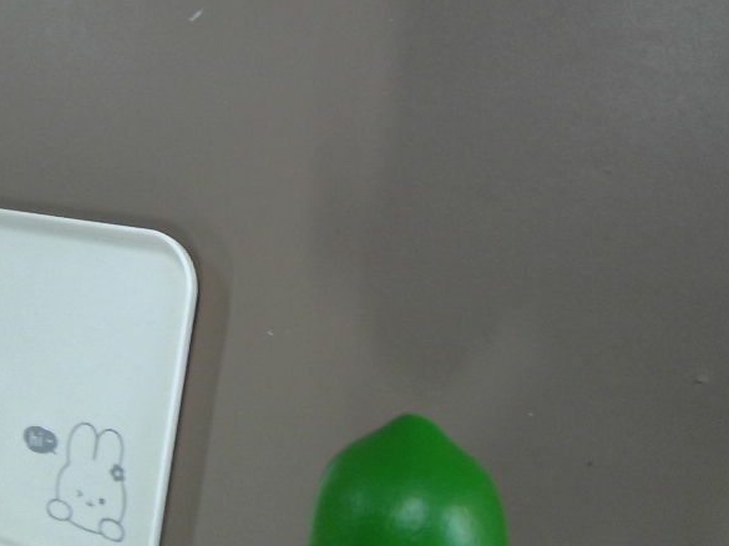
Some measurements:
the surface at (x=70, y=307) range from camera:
36.2 cm.
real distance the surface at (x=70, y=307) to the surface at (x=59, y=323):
1.4 cm.
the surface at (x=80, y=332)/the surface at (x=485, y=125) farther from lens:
The surface at (x=80, y=332).
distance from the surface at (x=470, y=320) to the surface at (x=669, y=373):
8.9 cm.
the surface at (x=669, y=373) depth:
25.5 cm.
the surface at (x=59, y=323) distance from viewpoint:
36.4 cm.
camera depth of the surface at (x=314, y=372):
30.9 cm.
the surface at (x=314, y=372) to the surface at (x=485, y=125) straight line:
15.5 cm.
